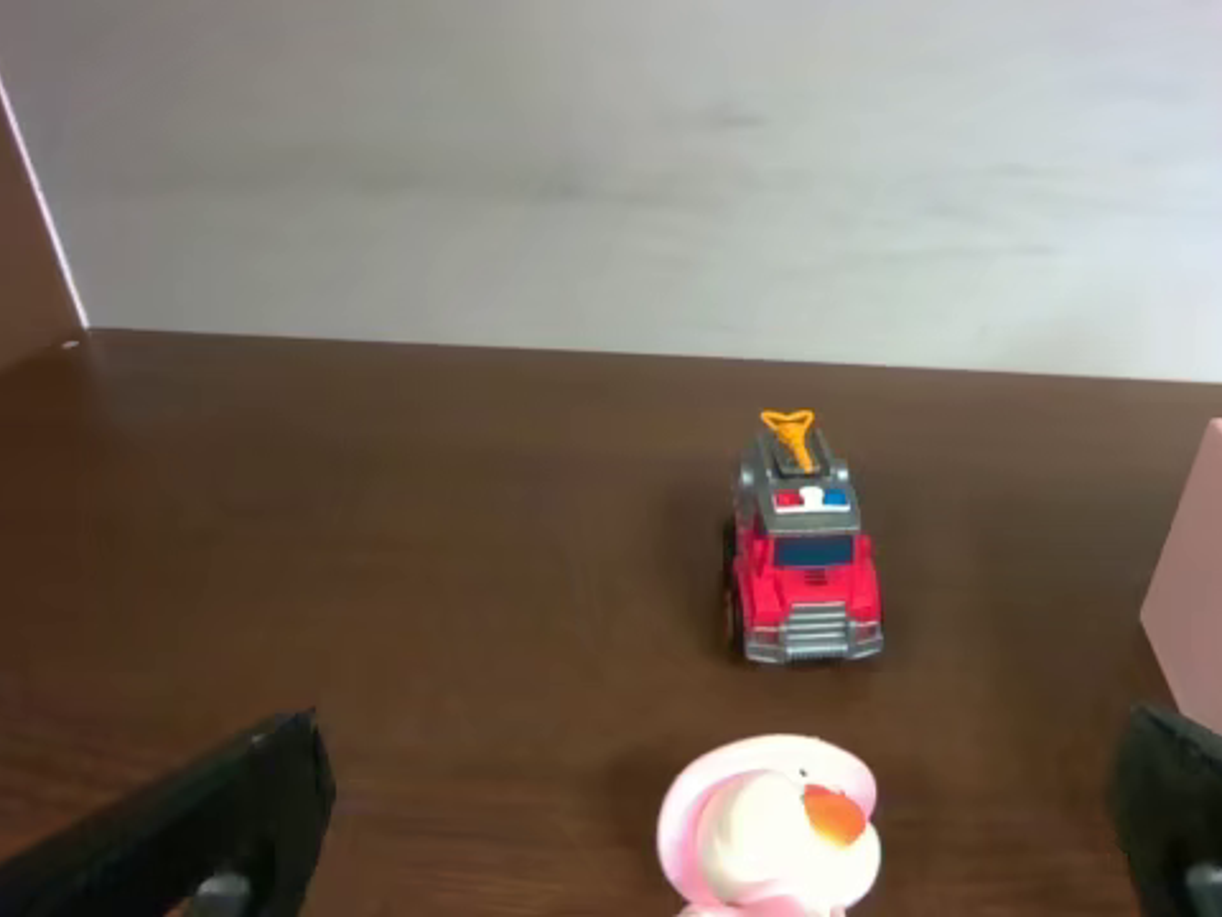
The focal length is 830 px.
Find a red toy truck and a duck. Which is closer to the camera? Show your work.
Red toy truck: pixel (805, 597), depth ≈ 33.4 cm
Duck: pixel (765, 831), depth ≈ 22.7 cm
Comparison: 22.7 < 33.4
Closer: duck
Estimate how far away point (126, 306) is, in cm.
65.3
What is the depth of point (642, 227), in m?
0.588
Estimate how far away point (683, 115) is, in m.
0.548
